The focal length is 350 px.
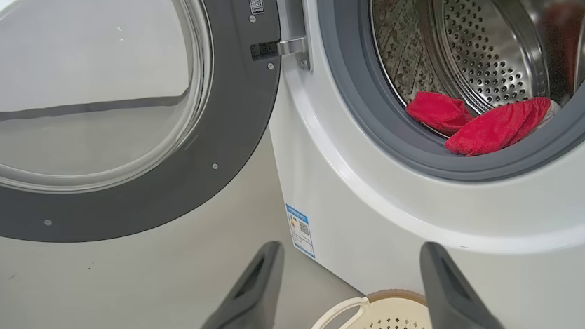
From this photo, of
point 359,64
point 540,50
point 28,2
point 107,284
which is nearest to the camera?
point 28,2

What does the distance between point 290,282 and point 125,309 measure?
0.300 metres

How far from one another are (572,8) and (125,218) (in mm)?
687

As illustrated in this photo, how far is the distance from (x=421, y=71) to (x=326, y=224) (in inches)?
12.22

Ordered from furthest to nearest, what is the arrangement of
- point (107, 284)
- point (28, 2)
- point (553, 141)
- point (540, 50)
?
point (107, 284)
point (540, 50)
point (28, 2)
point (553, 141)

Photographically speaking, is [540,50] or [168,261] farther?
[168,261]

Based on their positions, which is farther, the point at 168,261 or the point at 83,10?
the point at 168,261

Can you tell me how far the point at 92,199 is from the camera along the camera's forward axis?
42.2cm

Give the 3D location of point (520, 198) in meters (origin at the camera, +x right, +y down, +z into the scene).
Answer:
(0.213, 0.031, 0.296)

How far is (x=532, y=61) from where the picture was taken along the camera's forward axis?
0.545 metres

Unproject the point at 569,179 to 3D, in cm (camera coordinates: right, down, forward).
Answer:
(22.9, 1.1, 25.6)

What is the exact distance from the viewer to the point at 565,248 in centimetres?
25.9

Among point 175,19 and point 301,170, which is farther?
point 301,170

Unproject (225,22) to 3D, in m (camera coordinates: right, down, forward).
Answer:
(-0.073, -0.155, 0.404)

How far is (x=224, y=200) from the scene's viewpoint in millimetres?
926

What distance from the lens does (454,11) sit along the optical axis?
58.3 cm

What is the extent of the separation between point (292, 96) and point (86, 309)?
1.800ft

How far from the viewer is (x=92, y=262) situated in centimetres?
79.4

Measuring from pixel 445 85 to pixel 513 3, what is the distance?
164mm

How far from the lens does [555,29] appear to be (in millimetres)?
503

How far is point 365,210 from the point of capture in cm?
45.9

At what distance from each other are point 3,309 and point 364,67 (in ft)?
2.635

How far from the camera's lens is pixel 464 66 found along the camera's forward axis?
60.7cm
